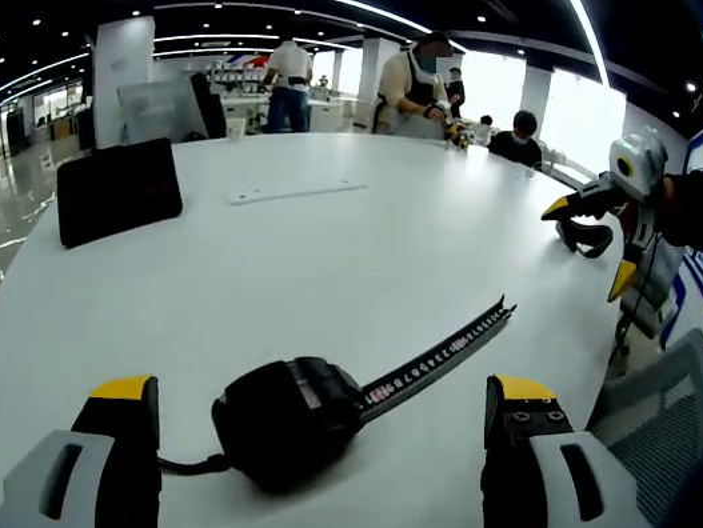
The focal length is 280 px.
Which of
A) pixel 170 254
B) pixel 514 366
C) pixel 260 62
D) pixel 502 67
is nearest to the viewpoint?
pixel 514 366

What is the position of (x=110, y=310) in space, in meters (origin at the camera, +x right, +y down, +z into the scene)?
(-0.265, 0.056, 0.225)

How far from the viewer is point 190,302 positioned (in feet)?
0.875

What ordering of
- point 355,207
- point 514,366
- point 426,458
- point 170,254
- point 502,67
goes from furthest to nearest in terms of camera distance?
point 502,67
point 355,207
point 170,254
point 514,366
point 426,458

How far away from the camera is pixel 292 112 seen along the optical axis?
2.528m

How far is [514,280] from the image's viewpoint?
396mm

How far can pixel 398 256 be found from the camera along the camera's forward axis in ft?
1.319

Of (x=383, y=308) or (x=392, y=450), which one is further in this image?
(x=383, y=308)

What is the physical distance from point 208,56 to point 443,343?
23.336 ft

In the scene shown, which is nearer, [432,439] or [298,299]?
[432,439]

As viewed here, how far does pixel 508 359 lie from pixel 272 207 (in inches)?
16.91

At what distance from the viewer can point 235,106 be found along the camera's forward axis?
276.6 centimetres

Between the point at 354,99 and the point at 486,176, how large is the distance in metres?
5.470

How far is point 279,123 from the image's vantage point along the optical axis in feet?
8.372

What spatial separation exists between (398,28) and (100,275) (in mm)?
6377

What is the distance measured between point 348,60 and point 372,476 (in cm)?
714.5

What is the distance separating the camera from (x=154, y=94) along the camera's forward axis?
0.792 m

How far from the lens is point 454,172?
90.0 centimetres

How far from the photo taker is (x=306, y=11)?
11.171 feet

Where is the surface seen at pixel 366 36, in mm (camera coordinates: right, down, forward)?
(436, -5083, 4816)

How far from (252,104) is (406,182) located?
3061 millimetres

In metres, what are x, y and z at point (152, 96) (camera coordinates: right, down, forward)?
(-0.808, -0.683, 0.788)

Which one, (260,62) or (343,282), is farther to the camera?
(260,62)
